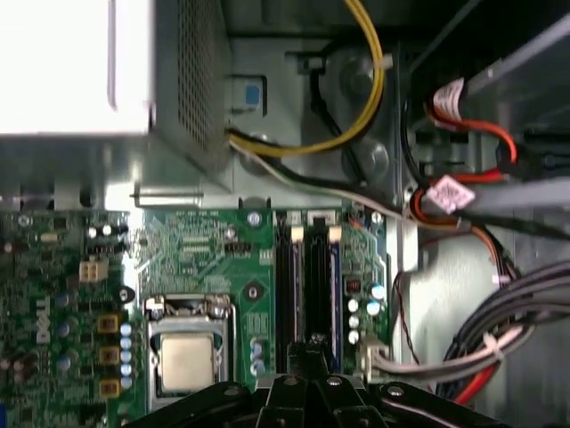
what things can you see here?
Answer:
circuit board, processor, memory slots, metal box, cables
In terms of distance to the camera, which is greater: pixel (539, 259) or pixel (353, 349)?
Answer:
Pixel (353, 349).
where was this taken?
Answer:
inside an open computer case
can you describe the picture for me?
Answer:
a dark gripper reaches into an open desktop computer, with a green dell board, a silver metal box at the upper left and bundles of cables on the right.
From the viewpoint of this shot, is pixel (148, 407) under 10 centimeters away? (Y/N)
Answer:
N.
